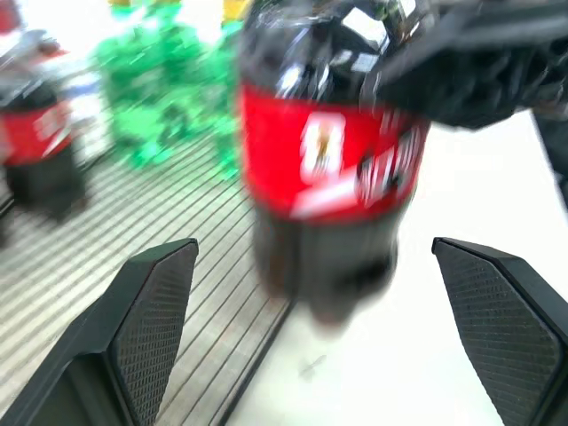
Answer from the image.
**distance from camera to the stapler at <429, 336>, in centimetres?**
The camera can't see the stapler from here.

**Give the pixel coordinates of a cola bottle.**
<330, 169>

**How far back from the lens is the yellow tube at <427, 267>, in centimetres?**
I can't tell, because I don't see any yellow tube.

